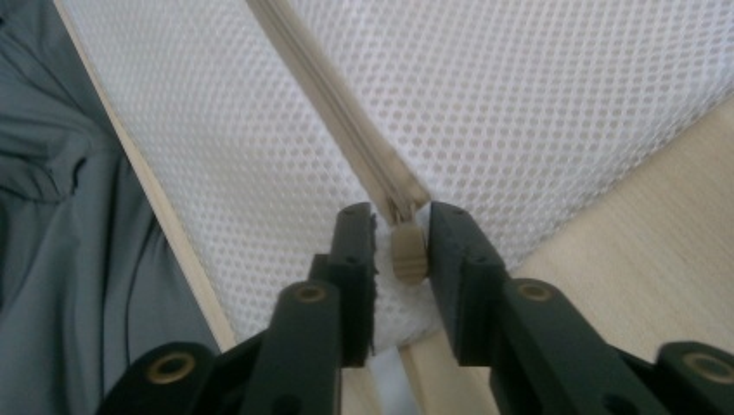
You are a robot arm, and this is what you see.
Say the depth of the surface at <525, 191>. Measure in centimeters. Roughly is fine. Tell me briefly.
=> In this image, the depth of the surface at <525, 191> is roughly 10 cm.
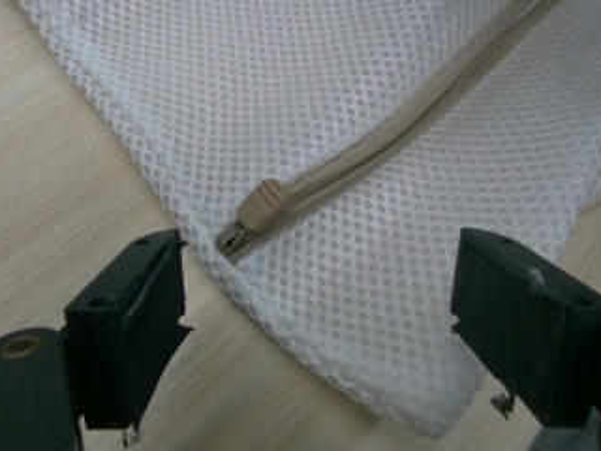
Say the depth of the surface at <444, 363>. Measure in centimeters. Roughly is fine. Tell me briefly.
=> In this image, the depth of the surface at <444, 363> is roughly 12 cm.
